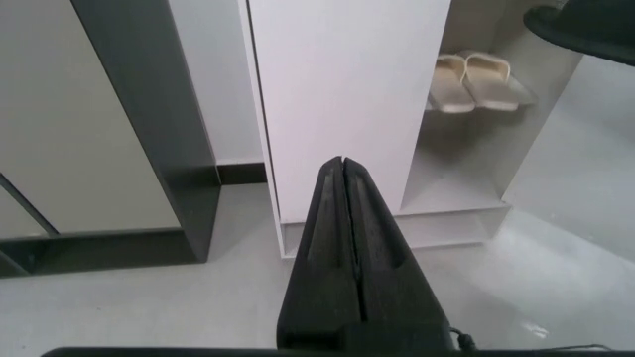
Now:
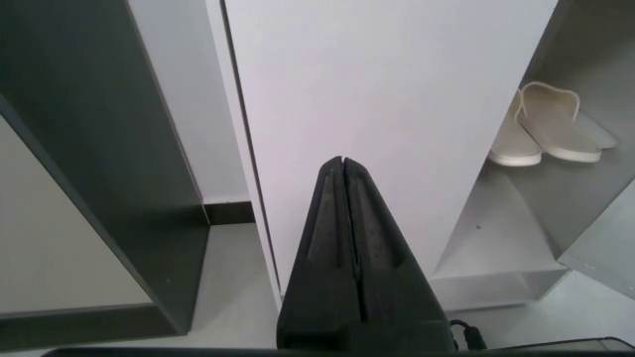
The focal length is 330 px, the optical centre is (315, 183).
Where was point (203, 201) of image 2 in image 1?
[217, 162]
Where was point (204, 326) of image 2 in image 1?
[218, 258]
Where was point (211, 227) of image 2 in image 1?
[222, 187]
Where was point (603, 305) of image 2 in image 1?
[544, 243]
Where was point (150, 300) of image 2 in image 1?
[179, 225]
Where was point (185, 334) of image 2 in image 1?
[203, 263]
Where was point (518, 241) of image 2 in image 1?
[472, 187]
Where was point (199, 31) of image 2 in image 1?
[219, 16]
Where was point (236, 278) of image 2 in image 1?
[244, 224]
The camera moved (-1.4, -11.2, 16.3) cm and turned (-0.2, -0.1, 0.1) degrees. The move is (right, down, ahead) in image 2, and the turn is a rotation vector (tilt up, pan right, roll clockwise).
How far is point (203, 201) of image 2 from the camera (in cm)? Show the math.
Match in image 1: (217, 162)
Lens distortion: small
With the camera's turn undone = (217, 162) rotated by (0.2, 0.1, -0.1) degrees = (218, 161)
Disparity in y = 161 − 201 = -40 px
Pixels from centre = 161 − 183 = -22 px
Depth = (focal length × move down − pixels from centre × move ahead) / disparity = (330 × (-11.2) − (-22) × 16.3) / (-40) = (-3696 − (-358.6)) / (-40) = -3337.4 / (-40) = 83.4 cm
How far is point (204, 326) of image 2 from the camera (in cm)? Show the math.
Match in image 1: (218, 258)
Lens distortion: small
With the camera's turn undone = (218, 258) rotated by (0.2, 0.1, -0.1) degrees = (219, 257)
Disparity in y = 257 − 326 = -69 px
Pixels from centre = 257 − 183 = 74 px
Depth = (focal length × move down − pixels from centre × move ahead) / disparity = (330 × (-11.2) − 74 × 16.3) / (-69) = (-3696 − 1206.2) / (-69) = -4902.2 / (-69) = 71.0 cm
